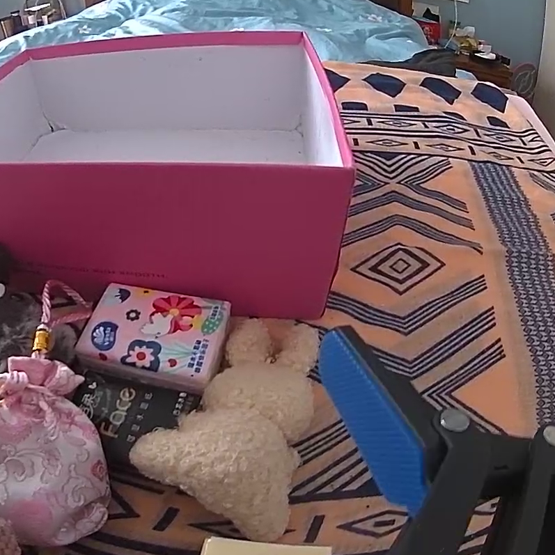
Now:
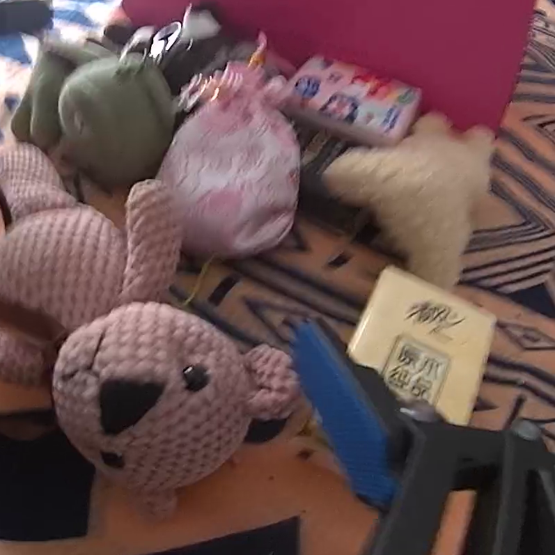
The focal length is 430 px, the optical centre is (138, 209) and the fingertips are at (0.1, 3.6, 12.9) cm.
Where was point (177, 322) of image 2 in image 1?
out of view
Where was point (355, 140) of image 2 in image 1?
[163, 386]
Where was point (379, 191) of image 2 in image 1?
[184, 482]
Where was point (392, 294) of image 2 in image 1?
out of view
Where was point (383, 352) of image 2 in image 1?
out of view
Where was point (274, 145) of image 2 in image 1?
[70, 449]
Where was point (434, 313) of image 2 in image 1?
out of view
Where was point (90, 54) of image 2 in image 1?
out of view
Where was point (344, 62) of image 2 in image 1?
[142, 289]
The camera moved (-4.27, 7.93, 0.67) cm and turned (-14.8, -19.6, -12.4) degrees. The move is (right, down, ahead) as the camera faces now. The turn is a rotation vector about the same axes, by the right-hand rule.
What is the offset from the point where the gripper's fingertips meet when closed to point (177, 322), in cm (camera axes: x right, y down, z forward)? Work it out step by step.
Match in image 1: out of view, so can't triangulate
Estimated depth ≈ 11.2 cm
Right of the camera = (x - centre x) * depth / focal length = (177 - 138) * 11.2 / 430 = 1.0 cm
Down from the camera = (y - centre y) * depth / focal length = (322 - 209) * 11.2 / 430 = 2.9 cm
From the fingertips = (right, down, depth) - fingertips = (1.0, 2.9, 11.2) - (0.1, 3.6, 12.9) = (0.9, -0.7, -1.7) cm
Is that point where the fingertips would close? maybe
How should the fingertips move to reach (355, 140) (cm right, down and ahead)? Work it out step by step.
Match in image 1: (163, 386)
Lens distortion: too large to triangulate
Estimated depth ≈ 19.5 cm
Right of the camera ≈ 11.0 cm
Down from the camera ≈ -3.5 cm
From the fingertips = (right, down, depth) - fingertips = (11.0, -3.5, 19.5) - (0.1, 3.6, 12.9) = (10.9, -7.1, 6.6) cm
Is that point where the fingertips would close? no
